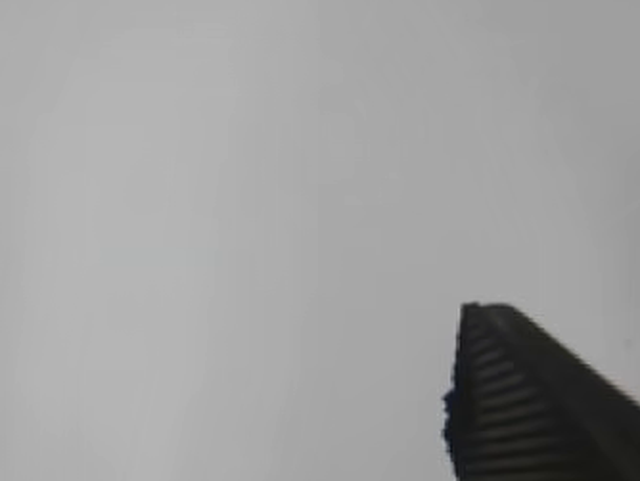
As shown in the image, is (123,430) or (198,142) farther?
(198,142)

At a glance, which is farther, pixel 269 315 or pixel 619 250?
pixel 619 250

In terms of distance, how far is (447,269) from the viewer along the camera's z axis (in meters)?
0.41

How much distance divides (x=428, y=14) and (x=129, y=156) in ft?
0.58

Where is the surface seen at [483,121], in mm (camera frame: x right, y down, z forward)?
(77, -57, 453)

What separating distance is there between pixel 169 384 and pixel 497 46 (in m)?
0.24

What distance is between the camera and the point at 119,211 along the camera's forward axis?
405 mm

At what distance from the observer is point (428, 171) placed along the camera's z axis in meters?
0.43

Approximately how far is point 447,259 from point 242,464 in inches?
4.93

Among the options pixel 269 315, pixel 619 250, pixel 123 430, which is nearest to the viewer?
pixel 123 430

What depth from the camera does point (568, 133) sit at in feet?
1.49

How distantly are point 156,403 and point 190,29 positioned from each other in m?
0.20

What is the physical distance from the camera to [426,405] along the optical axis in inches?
14.63

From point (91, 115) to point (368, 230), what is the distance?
14.1cm

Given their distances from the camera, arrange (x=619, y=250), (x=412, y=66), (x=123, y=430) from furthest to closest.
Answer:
(x=412, y=66), (x=619, y=250), (x=123, y=430)

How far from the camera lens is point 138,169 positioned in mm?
417

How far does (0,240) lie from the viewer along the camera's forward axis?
0.39m

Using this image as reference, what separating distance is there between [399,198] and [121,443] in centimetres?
16.2

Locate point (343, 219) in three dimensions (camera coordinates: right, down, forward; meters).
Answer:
(0.010, -0.009, 0.414)

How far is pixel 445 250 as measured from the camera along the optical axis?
411 mm

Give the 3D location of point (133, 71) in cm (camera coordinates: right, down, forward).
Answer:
(-9.1, -8.2, 44.9)

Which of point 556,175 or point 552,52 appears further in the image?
point 552,52

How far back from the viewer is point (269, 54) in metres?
0.46
